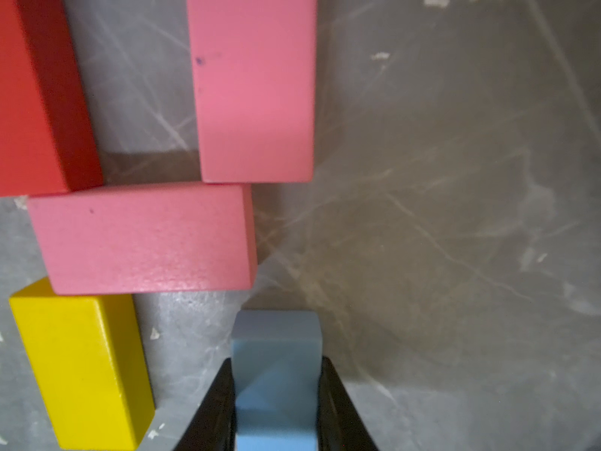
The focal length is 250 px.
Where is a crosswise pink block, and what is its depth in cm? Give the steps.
Position in the image: (142, 238)
Endpoints: (140, 185), (144, 293)
Span in the image = sqrt((144 - 140)^2 + (293 - 185)^2) = 108 px
Physical span ≈ 3.0 cm
Depth = focal length * physical span / span in the image = 250 * 3.0 / 108 = 6.9 cm
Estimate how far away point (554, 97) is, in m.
0.07
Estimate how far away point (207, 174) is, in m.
0.07
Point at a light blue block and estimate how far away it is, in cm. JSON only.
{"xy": [276, 343], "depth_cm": 7.7}
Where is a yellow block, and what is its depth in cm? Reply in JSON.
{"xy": [83, 371], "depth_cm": 8.6}
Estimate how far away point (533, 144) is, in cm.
7.3
